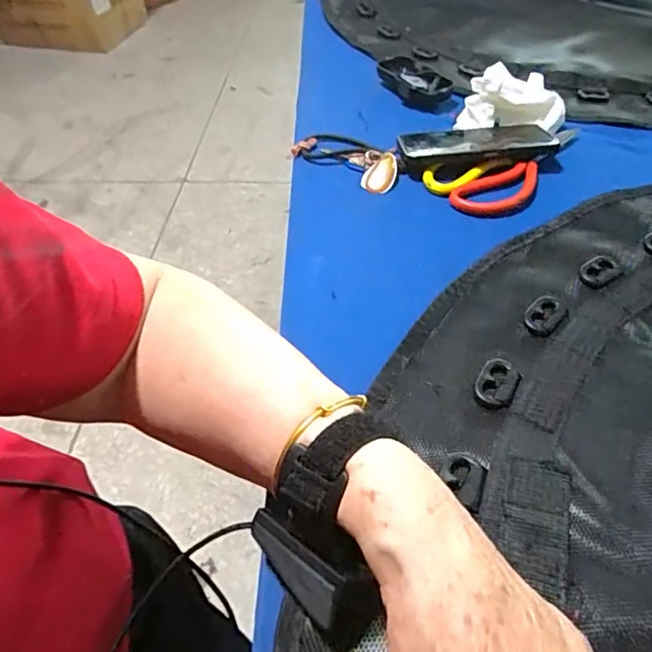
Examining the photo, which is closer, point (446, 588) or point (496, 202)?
point (446, 588)

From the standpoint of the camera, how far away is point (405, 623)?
21.5 centimetres

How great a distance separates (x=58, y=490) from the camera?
39.7 centimetres

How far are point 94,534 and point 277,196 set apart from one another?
4.741 feet

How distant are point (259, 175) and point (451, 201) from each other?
137.4 centimetres

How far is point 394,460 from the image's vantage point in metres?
0.254

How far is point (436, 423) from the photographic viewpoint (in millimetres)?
358

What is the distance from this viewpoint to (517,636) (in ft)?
0.679

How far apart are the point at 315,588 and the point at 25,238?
0.695ft

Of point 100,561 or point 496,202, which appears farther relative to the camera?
point 496,202

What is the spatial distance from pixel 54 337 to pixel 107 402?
0.074 m

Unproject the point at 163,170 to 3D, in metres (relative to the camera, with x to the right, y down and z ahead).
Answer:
(-0.587, -0.581, 2.103)

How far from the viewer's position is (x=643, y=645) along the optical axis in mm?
260

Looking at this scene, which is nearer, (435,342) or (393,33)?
(435,342)

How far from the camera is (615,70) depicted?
71.7 centimetres

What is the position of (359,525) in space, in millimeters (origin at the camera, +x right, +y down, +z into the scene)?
(16, 84, 238)

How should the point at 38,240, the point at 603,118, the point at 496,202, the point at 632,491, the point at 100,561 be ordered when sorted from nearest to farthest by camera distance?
the point at 38,240 → the point at 632,491 → the point at 100,561 → the point at 496,202 → the point at 603,118

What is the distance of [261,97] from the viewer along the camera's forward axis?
7.640 ft

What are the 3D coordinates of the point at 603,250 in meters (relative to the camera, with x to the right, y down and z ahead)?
(0.249, -0.068, 0.459)

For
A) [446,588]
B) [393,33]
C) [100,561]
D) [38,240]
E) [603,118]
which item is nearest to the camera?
[446,588]

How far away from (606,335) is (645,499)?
134 mm

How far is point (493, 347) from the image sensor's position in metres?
0.399
